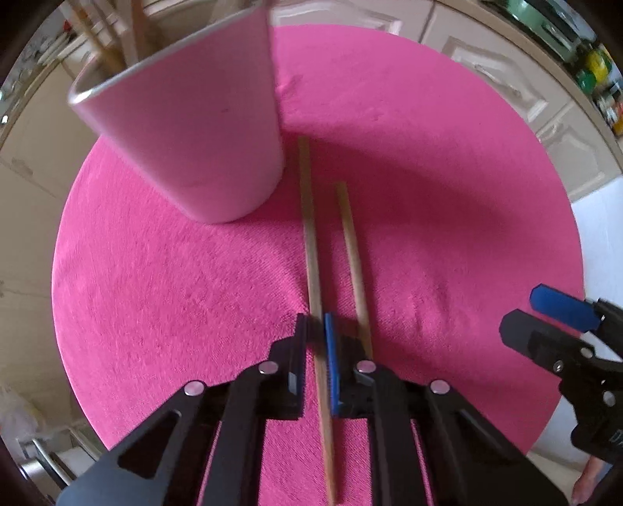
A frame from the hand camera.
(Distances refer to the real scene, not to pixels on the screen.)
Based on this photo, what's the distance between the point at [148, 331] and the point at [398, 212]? Just about 16.6 centimetres.
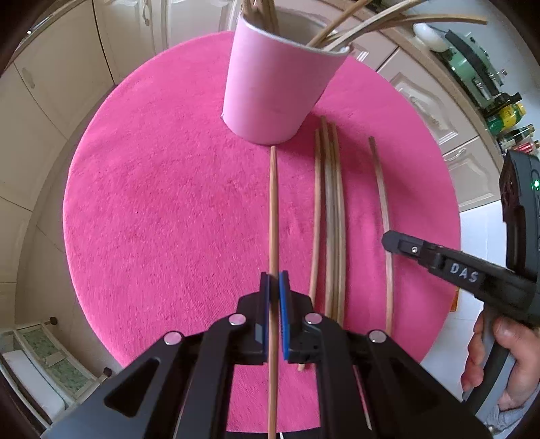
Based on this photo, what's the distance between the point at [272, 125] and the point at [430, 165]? Just about 28.3 centimetres.
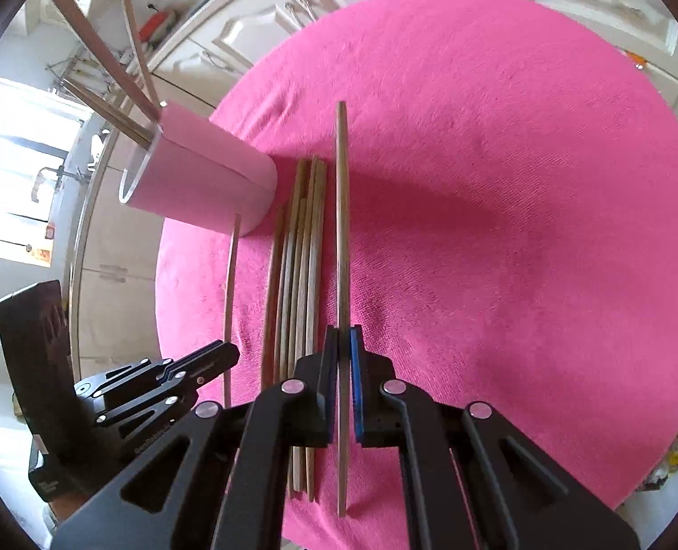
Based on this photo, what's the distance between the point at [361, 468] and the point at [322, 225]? Just about 16.3 centimetres.
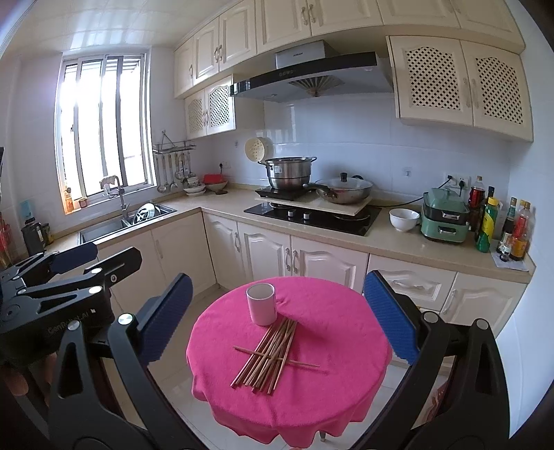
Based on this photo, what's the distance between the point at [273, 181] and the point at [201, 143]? Just about 113.8 centimetres.
